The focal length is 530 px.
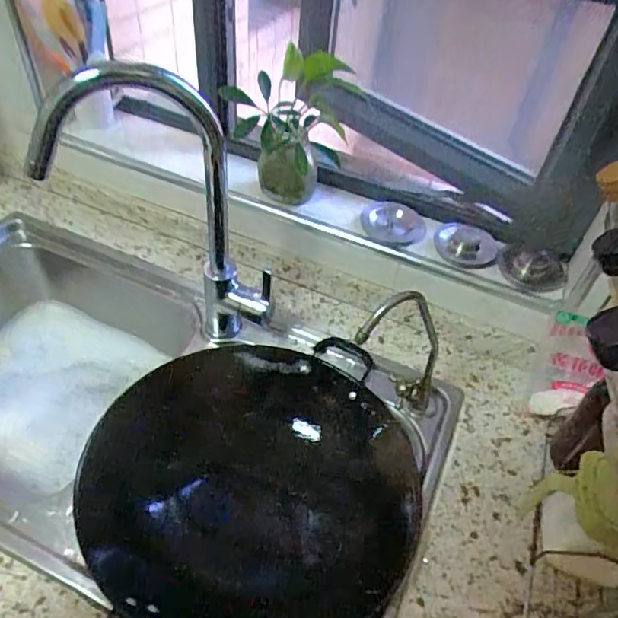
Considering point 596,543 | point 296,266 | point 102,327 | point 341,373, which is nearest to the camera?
point 596,543

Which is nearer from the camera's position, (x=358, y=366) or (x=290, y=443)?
(x=290, y=443)

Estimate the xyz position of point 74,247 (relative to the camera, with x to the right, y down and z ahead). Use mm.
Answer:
(-358, -93, 812)

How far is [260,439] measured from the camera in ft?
1.962

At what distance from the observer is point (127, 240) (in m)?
0.852

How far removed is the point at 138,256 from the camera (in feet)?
2.678

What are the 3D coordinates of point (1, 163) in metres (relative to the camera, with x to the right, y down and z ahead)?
(-0.518, -0.245, 0.896)

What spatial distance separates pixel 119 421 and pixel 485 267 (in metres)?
0.481

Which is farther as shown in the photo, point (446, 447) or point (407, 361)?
point (407, 361)

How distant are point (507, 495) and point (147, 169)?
649 mm

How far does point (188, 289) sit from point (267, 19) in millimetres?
679

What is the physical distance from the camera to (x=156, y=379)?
63.5 cm

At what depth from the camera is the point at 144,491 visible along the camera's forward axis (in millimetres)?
521

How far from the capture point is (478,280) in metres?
0.692

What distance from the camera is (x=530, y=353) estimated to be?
2.277 ft

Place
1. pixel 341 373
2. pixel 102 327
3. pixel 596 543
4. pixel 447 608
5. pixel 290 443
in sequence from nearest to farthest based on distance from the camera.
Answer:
pixel 596 543
pixel 447 608
pixel 290 443
pixel 341 373
pixel 102 327

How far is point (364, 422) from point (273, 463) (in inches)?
4.65

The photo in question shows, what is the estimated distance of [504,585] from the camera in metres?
0.529

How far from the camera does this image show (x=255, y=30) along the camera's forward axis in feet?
4.075

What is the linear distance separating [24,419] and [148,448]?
332 mm

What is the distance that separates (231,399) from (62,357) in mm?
367

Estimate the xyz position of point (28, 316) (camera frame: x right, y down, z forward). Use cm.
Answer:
(-46.6, 1.2, 88.5)

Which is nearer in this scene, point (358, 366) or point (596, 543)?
point (596, 543)
